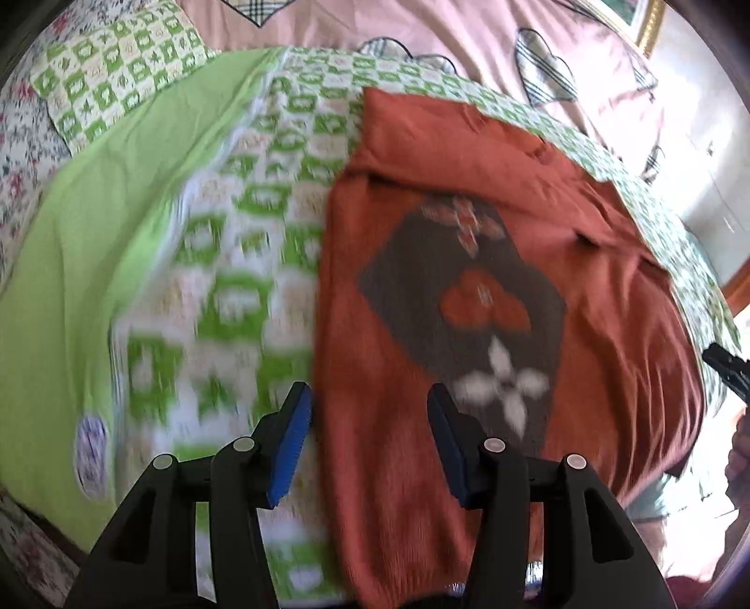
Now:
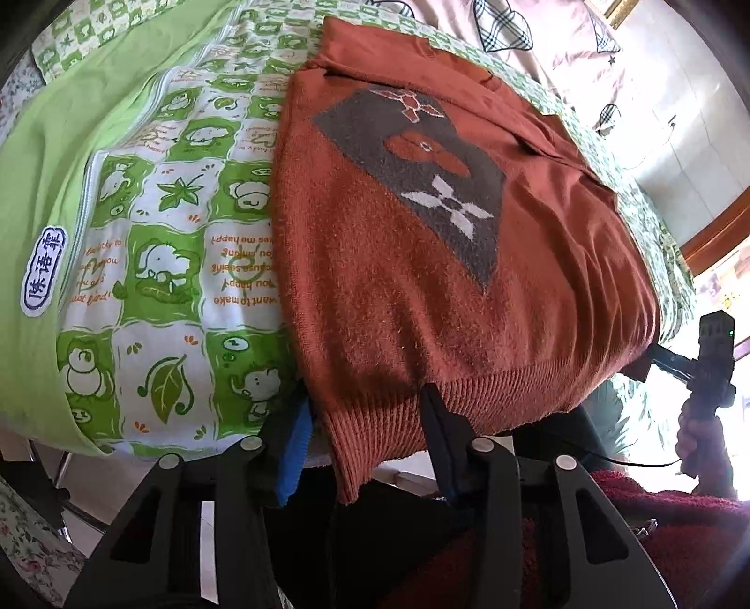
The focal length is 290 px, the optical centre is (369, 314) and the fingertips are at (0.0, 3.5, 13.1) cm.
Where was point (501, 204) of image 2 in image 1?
[559, 357]
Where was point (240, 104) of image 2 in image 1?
[272, 243]
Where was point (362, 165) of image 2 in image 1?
[413, 352]
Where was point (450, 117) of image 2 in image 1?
[510, 232]
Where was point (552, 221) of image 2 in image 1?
[608, 355]
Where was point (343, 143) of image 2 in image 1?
[392, 318]
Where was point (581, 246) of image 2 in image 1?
[634, 366]
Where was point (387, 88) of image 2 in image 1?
[439, 200]
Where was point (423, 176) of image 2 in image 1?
[480, 349]
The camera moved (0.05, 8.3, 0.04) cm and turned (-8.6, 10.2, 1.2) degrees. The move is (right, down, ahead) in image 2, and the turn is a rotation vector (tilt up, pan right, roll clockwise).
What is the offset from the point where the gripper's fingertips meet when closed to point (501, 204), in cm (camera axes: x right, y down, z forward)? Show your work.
Match in image 1: (559, 357)
Lens distortion: too large to triangulate
Estimated depth ≈ 19.1 cm
Right of the camera ≈ 10.0 cm
Down from the camera ≈ -8.4 cm
Offset = (right, down, depth) − fingertips = (10.0, -8.4, 19.1) − (0.0, 3.5, 13.1) = (10.0, -11.9, 6.0) cm
Would the fingertips close on that exact spot? no
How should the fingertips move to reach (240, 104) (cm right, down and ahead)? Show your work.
Match in image 1: (272, 243)
Lens distortion: too large to triangulate
Estimated depth ≈ 15.0 cm
Right of the camera ≈ -9.2 cm
Down from the camera ≈ -15.0 cm
Offset = (right, down, depth) − fingertips = (-9.2, -15.0, 15.0) − (0.0, 3.5, 13.1) = (-9.2, -18.5, 1.9) cm
Would the fingertips close on that exact spot? no
